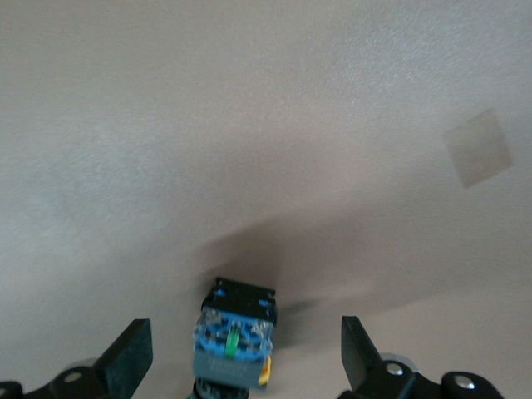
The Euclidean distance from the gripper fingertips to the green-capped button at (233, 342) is 1.8cm.
